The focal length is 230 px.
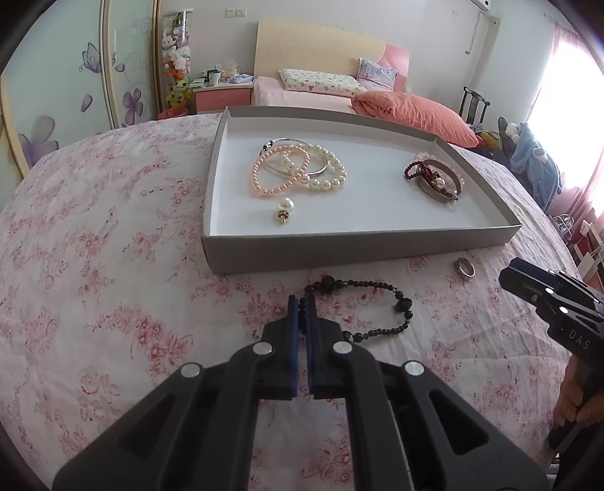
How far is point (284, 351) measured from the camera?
77 mm

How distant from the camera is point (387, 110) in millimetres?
974

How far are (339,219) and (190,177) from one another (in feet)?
0.457

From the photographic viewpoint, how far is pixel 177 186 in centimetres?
18.1

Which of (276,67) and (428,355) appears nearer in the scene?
(428,355)

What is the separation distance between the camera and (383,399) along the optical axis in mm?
50

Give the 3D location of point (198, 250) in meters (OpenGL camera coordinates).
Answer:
(-0.068, -0.003, -0.144)

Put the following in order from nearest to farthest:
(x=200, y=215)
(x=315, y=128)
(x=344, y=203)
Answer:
1. (x=200, y=215)
2. (x=344, y=203)
3. (x=315, y=128)

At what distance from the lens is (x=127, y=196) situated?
0.545ft

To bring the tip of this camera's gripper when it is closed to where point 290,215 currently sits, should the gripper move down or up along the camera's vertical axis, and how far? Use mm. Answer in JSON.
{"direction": "up", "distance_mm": 58}

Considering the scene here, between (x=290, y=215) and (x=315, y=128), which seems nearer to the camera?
(x=290, y=215)

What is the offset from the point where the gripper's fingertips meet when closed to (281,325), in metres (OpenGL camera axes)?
(-0.008, 0.002, 0.037)

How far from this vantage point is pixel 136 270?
126 mm

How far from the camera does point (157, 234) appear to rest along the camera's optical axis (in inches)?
5.77

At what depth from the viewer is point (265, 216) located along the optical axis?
6.71 inches

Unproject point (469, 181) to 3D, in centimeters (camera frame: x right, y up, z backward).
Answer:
(24.1, 9.4, -25.9)

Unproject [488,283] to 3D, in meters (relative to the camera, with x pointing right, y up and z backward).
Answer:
(0.176, -0.035, -0.163)

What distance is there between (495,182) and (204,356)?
1.792ft

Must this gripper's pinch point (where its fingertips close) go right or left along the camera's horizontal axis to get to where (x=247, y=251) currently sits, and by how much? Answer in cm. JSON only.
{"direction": "left", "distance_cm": 2.8}

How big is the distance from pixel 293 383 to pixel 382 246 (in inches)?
4.12

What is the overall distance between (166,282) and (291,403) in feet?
0.331

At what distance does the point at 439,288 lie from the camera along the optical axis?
0.501 ft

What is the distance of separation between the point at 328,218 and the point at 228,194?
83mm

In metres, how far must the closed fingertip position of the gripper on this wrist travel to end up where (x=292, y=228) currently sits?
0.060

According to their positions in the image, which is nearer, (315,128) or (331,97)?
(315,128)

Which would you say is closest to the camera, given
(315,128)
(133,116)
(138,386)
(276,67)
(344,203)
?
(138,386)
